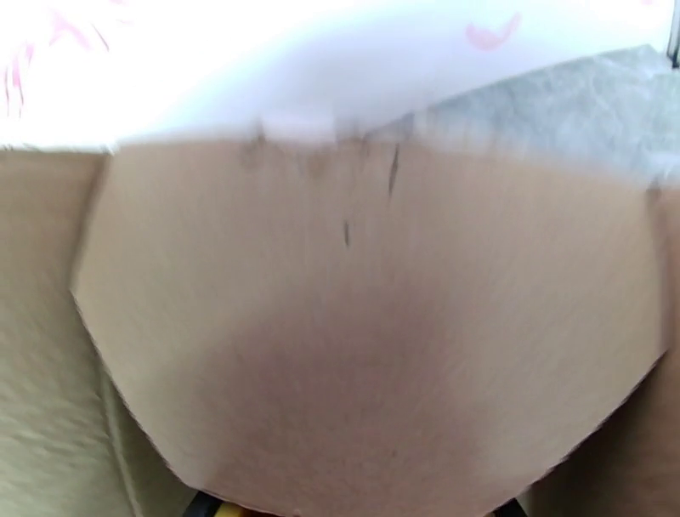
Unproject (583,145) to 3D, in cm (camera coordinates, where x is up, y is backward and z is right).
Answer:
(11.3, -27.9, 22.8)

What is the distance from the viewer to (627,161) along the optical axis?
0.832 feet

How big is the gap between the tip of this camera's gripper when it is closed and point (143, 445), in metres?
0.072

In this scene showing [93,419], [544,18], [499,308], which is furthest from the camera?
[544,18]

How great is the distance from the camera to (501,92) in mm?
334

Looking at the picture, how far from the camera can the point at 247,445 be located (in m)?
0.049

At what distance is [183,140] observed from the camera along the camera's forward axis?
0.208 ft

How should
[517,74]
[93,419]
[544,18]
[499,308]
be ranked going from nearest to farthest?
[499,308] → [93,419] → [544,18] → [517,74]

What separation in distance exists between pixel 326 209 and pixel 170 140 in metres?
0.039

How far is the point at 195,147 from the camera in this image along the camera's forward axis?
62 mm

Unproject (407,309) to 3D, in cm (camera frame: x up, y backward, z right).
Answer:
(-0.7, -5.0, 0.8)

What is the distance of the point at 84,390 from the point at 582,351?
0.113m

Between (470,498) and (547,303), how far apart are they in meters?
0.032

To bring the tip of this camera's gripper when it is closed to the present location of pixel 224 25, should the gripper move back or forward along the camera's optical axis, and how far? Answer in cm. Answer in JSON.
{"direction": "forward", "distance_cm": 14.7}

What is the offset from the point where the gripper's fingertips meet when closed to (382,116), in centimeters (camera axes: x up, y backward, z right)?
(20.9, -28.5, 3.3)

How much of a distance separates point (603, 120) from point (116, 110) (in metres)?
0.502

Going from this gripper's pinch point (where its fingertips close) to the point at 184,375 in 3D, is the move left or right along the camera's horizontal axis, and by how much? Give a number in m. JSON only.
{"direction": "left", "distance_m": 0.030}

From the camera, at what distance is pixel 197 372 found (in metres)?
0.053

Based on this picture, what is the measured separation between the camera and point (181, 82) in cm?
27.8

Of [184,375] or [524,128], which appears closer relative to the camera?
[184,375]

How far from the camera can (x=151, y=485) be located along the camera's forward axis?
0.299ft

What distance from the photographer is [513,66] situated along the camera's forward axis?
319 millimetres

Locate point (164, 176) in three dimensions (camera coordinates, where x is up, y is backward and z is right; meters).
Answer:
(0.017, -0.062, -0.037)

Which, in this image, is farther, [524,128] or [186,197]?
[524,128]

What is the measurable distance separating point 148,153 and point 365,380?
0.205 ft

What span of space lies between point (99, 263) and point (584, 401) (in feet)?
0.313

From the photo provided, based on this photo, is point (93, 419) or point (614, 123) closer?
point (93, 419)
